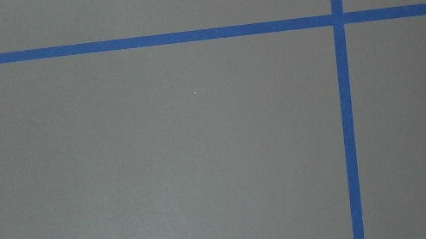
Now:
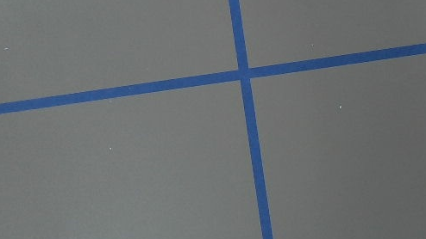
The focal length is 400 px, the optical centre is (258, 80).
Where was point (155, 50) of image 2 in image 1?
out of view
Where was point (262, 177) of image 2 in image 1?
[352, 131]
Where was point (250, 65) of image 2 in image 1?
[345, 10]
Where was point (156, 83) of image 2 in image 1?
[243, 27]
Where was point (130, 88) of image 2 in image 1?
[216, 30]
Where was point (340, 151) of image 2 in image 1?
out of view
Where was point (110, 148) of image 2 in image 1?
[194, 92]
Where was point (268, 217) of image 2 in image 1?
[356, 173]
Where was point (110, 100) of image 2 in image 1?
[196, 42]
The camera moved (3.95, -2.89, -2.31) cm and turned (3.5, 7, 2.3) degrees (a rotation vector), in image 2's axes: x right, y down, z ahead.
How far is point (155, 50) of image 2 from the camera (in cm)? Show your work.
Same point in image 1: out of view, so can't triangulate
Depth ≈ 39.3 cm
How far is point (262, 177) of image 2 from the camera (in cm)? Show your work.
Same point in image 1: (352, 131)
Lens distortion: small
With the camera's turn undone = (352, 131) rotated by (-3.5, -7, -2.3) degrees = (305, 152)
Parallax in x = 305 - 262 = 43 px
Pixels from centre = 305 - 258 = 47 px
Depth = (focal length · move right - pixels from centre · move ahead) / parallax = (400 · 3.95 - 47 · (-2.31)) / 43 = (1580 - (-108.57)) / 43 = 1688.57 / 43 = 39.3 cm
